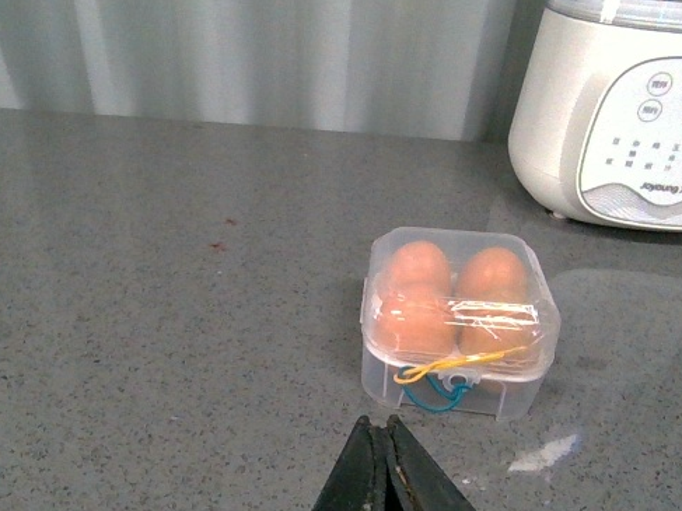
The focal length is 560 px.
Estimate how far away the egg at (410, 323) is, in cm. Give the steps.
True size: about 4.0 cm
Endpoints: (374, 323), (453, 323)
Size in the image = 453 - 374 = 79 px
Depth = focal length * true size / size in the image = 560 * 4.0 / 79 = 28.4 cm
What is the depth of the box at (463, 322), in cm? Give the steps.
True size: about 10.2 cm
Endpoints: (361, 309), (558, 334)
Size in the image = sqrt((558 - 361)^2 + (334 - 309)^2) = 199 px
Depth = focal length * true size / size in the image = 560 * 10.2 / 199 = 28.7 cm
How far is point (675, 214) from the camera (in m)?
0.47
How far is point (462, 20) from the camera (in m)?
0.66
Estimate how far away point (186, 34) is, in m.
0.68
